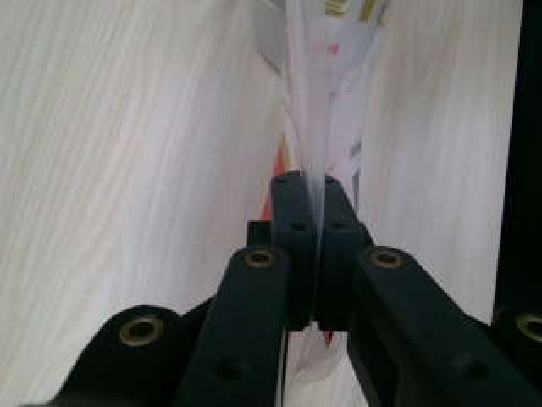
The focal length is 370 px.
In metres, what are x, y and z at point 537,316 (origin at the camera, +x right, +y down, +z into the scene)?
(0.045, 0.019, 0.061)

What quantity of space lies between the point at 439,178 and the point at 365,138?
0.183 feet

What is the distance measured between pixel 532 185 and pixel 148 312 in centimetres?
35.6

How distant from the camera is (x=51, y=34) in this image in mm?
293

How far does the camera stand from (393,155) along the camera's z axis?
0.807ft

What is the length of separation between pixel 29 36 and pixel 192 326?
1.076 ft

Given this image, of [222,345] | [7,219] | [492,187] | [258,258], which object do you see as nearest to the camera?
[222,345]

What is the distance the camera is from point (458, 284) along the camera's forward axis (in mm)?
223

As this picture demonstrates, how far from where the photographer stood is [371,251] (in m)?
0.080

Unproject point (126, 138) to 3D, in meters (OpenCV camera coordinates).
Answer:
(-0.103, -0.047, 0.265)

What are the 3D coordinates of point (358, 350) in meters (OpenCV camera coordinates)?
(0.019, 0.032, 0.079)

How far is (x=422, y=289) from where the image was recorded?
67 millimetres

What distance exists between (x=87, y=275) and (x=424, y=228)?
8.70 inches

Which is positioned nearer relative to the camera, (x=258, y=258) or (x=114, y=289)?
(x=258, y=258)

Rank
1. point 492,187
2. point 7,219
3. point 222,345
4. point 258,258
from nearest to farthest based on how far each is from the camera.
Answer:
point 222,345, point 258,258, point 492,187, point 7,219

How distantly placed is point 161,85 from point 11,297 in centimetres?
17.7

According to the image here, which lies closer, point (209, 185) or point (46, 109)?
point (209, 185)

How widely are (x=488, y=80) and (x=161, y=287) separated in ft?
0.866

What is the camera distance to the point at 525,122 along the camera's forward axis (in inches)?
12.83

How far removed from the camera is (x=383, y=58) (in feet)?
0.868

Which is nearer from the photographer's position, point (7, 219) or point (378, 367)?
point (378, 367)

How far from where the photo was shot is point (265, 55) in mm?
265

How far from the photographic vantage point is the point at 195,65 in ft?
0.902
